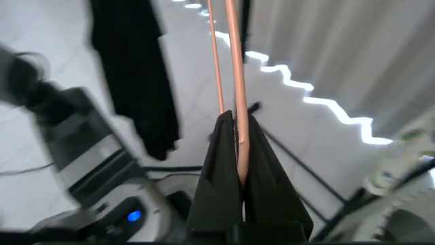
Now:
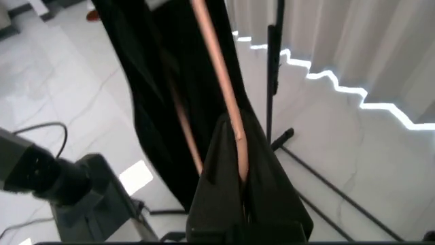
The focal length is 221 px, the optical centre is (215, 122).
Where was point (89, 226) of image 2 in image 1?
[72, 142]
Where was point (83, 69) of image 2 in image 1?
[57, 33]
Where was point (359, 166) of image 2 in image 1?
[313, 137]
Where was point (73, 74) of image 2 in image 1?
[44, 37]
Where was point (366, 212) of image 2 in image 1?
[314, 174]
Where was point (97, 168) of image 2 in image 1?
[79, 99]
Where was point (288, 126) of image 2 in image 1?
[256, 101]
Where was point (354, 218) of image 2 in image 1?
[304, 178]
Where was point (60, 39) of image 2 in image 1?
out of view
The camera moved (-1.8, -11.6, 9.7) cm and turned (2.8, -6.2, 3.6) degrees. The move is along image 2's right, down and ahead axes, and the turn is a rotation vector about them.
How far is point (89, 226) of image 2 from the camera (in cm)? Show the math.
Match in image 1: (72, 142)
Lens distortion: small
Without the rotation = (72, 142) rotated by (-2.8, 6.2, -3.6) degrees = (105, 159)
Shift in y = 159 - 226 = -67 px
Pixels from centre = 159 - 122 = 37 px
Depth = (focal length * move down - pixels from centre * move ahead) / shift = (221 * (-11.6) - 37 * 9.7) / (-67) = (-2563.6 - 358.9) / (-67) = -2922.5 / (-67) = 43.6 cm
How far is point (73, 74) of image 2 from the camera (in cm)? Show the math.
Match in image 1: (44, 37)
Lens distortion: small
Without the rotation = (44, 37) rotated by (-2.8, 6.2, -3.6) degrees = (78, 64)
Shift in y = 64 - 74 = -10 px
Pixels from centre = 64 - 122 = -58 px
Depth = (focal length * move down - pixels from centre * move ahead) / shift = (221 * (-11.6) - (-58) * 9.7) / (-10) = (-2563.6 - (-562.6)) / (-10) = -2001 / (-10) = 200.1 cm
